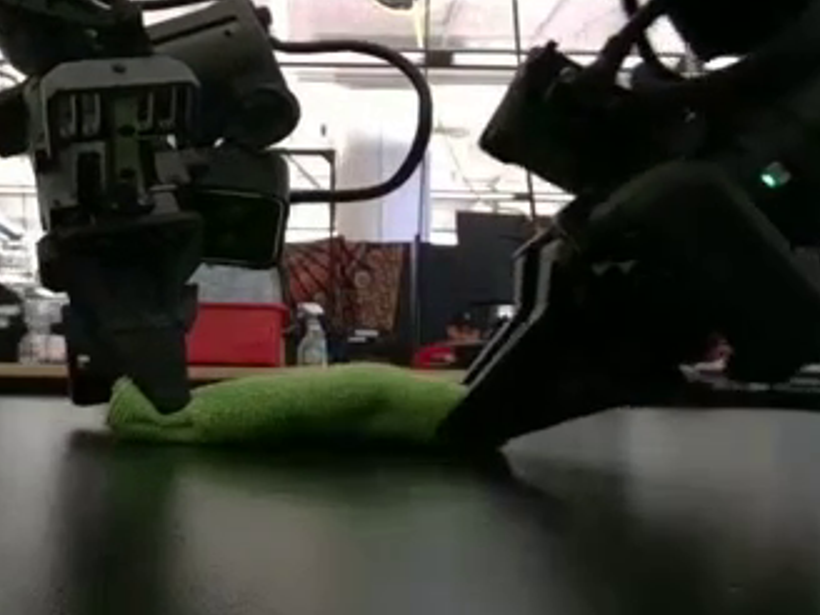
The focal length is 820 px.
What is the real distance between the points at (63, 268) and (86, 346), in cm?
3.6
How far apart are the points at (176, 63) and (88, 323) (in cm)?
11.0
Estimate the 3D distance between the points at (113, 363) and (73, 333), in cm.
3.4
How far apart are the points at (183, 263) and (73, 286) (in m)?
0.04
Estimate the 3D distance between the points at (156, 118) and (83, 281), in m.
0.07
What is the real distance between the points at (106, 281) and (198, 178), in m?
0.07
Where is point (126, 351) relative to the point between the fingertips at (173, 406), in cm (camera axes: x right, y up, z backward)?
-1.8, 2.0, -0.3
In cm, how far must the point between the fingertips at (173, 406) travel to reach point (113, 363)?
3.3
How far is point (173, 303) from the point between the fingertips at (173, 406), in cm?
4.0
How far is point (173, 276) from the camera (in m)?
0.32
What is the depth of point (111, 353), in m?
0.32
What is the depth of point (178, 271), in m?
0.33
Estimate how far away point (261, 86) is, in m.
0.41
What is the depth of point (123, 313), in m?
0.31
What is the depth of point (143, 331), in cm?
30.6
